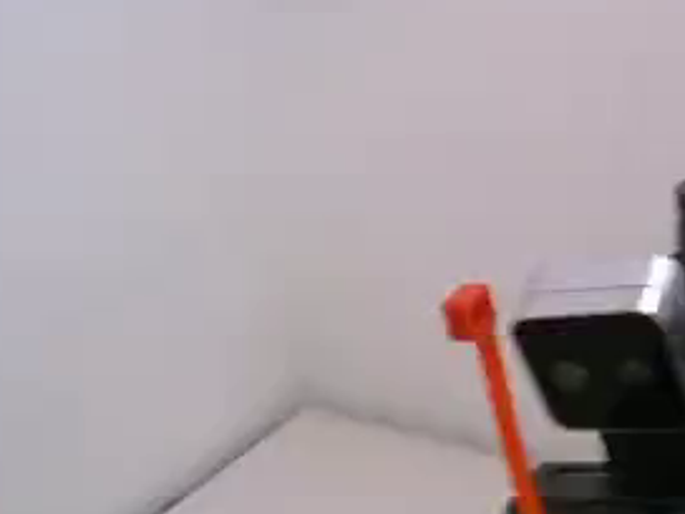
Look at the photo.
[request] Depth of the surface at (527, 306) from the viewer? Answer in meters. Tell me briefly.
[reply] It's roughly 0.249 m from the lens.
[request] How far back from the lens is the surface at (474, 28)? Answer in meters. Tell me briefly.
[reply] About 0.964 m from the camera.
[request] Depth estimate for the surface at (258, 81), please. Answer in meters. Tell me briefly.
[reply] Maybe 0.930 m.
